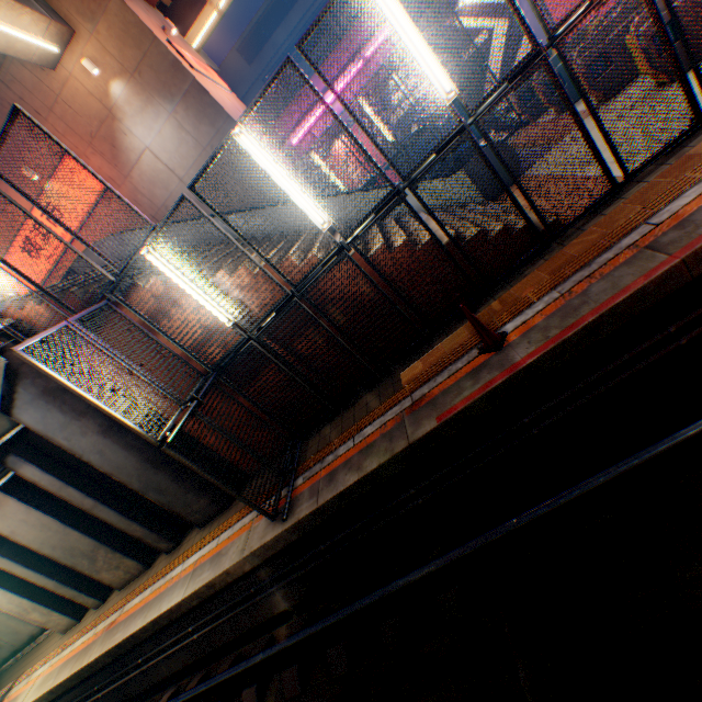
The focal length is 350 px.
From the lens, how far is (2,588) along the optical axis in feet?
33.7

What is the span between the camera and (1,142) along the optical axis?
5.42 metres

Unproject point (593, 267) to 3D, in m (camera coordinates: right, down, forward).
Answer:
(3.44, -1.19, 4.97)

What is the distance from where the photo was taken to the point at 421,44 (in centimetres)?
479

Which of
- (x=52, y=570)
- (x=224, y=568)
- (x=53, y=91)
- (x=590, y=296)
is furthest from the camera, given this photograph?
(x=53, y=91)

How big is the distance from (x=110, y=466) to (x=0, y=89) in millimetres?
14129

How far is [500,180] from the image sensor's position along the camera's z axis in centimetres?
561

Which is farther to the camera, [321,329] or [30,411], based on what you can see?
[30,411]

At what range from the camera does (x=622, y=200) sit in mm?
5551

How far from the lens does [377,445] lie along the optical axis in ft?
19.2

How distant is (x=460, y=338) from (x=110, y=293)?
6.46 meters

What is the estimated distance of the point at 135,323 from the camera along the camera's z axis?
22.6 ft

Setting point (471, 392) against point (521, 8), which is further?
point (521, 8)

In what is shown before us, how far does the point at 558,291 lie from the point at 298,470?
5727 millimetres

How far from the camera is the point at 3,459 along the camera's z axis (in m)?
7.97

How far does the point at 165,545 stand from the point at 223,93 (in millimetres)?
16827

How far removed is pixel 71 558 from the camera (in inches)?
380

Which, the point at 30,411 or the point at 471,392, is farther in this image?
the point at 30,411

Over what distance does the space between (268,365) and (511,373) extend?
180 inches

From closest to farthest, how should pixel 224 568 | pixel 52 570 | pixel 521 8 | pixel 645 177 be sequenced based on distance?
pixel 645 177 → pixel 224 568 → pixel 52 570 → pixel 521 8

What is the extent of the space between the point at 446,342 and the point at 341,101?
421 cm

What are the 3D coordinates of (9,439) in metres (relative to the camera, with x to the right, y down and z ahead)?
(-7.33, 1.89, 7.53)

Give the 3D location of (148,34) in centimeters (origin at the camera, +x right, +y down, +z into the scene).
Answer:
(-663, -1038, 1151)
